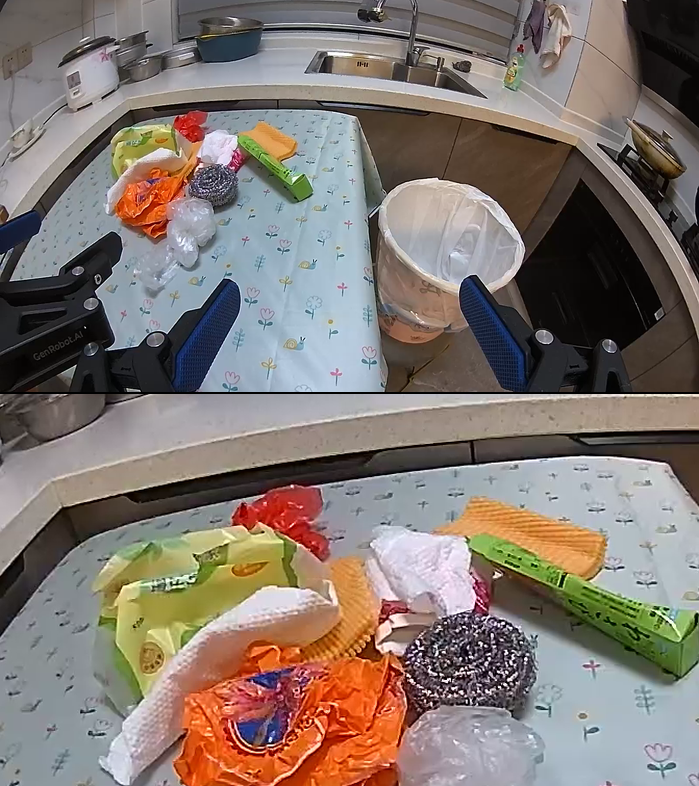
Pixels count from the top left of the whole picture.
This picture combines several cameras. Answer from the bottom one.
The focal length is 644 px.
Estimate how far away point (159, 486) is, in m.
0.668
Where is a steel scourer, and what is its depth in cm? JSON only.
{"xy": [470, 661], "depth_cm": 34.7}
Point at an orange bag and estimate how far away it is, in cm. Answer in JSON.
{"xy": [292, 743], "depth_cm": 30.6}
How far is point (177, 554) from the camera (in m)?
0.392
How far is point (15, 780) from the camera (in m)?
0.380
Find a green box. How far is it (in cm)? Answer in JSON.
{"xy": [590, 608], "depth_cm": 38.2}
